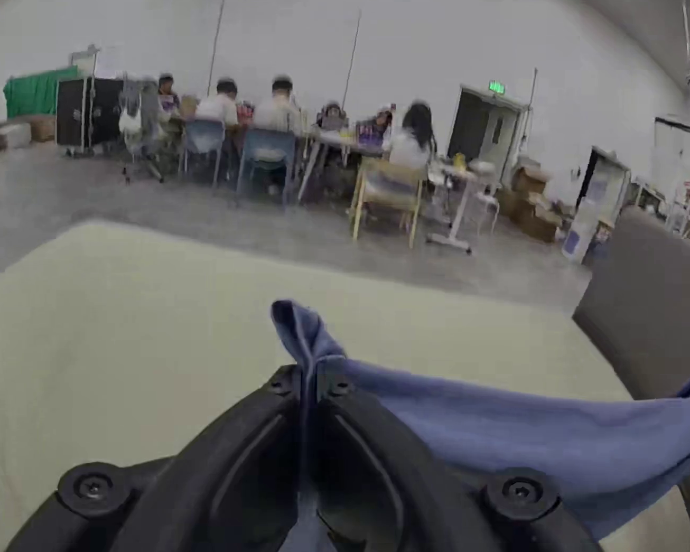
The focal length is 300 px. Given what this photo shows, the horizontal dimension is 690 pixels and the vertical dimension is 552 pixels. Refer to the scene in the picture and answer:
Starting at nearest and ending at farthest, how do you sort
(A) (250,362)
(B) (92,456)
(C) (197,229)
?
1. (B) (92,456)
2. (A) (250,362)
3. (C) (197,229)

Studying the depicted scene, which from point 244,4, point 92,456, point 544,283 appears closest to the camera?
point 92,456

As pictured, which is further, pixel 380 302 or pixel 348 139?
pixel 348 139

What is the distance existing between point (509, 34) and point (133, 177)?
686.8 cm

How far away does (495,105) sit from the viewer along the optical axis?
5325mm

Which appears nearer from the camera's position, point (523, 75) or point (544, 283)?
point (544, 283)

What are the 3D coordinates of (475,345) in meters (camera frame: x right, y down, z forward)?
(0.363, 0.197, 0.782)

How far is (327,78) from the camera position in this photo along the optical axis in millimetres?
4519

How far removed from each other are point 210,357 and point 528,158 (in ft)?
22.214

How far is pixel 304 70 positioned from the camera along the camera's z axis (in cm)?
442.7

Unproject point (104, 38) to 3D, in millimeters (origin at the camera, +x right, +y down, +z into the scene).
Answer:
(-5066, -5000, 3558)

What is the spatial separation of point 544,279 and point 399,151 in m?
2.099

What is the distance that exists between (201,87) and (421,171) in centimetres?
476.4

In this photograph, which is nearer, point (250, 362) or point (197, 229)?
point (250, 362)

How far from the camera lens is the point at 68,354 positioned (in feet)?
1.354

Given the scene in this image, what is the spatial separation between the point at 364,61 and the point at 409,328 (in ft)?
17.336

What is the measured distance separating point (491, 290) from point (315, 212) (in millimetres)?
1800

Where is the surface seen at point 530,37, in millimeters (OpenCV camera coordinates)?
(3939, -4533, 3978)

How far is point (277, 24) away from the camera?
3945 mm

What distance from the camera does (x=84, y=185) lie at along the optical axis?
2304 mm

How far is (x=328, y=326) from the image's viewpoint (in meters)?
0.722

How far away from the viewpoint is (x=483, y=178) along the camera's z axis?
2543 mm

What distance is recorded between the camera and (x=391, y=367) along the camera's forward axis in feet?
2.133
